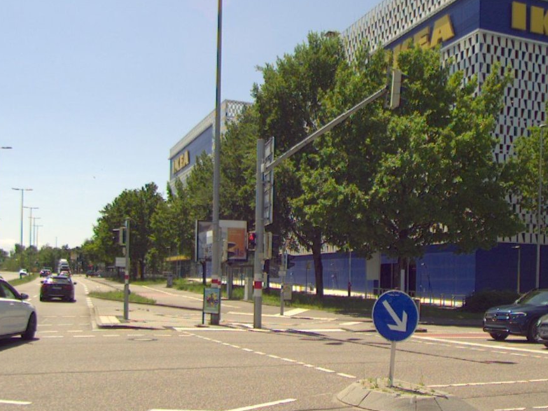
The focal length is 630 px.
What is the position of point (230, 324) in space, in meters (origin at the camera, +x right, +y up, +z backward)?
(-1.43, -3.72, -20.10)

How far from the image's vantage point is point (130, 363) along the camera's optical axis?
1008 cm

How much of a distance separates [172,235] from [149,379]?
232 ft

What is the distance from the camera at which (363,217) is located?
35.6 metres

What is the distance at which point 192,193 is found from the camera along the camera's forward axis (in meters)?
65.3

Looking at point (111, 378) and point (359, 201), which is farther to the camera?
point (359, 201)

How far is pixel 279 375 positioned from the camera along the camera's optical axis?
872 centimetres

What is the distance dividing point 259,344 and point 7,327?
5393mm

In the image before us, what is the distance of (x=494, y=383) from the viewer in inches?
325

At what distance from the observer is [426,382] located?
8.40m

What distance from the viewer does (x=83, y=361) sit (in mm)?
10167

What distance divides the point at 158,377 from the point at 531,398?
4877 millimetres

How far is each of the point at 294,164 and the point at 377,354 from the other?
3289cm

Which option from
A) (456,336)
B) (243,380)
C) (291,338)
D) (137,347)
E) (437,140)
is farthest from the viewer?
(437,140)

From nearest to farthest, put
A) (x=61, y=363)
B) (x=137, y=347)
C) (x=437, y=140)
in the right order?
(x=61, y=363)
(x=137, y=347)
(x=437, y=140)

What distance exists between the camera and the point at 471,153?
38322mm

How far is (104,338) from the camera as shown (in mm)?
14198

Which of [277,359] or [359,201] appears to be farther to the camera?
[359,201]

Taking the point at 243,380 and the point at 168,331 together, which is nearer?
the point at 243,380

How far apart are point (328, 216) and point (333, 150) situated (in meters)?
3.73

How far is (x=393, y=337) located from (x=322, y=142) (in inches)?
1252

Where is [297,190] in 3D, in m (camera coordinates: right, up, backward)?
(1.61, 0.95, -42.62)

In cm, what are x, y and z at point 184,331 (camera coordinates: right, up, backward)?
(-240, -326, -1658)
